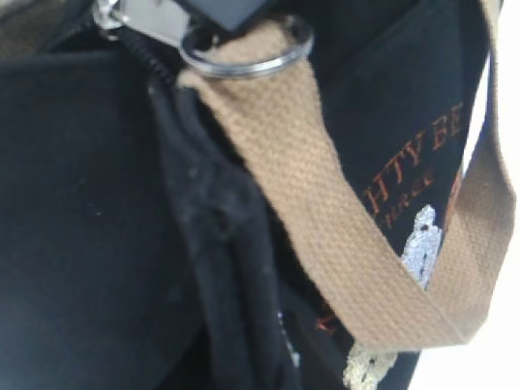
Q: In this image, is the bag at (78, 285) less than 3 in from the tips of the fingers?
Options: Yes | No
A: Yes
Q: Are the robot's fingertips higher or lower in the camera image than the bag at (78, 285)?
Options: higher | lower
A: lower
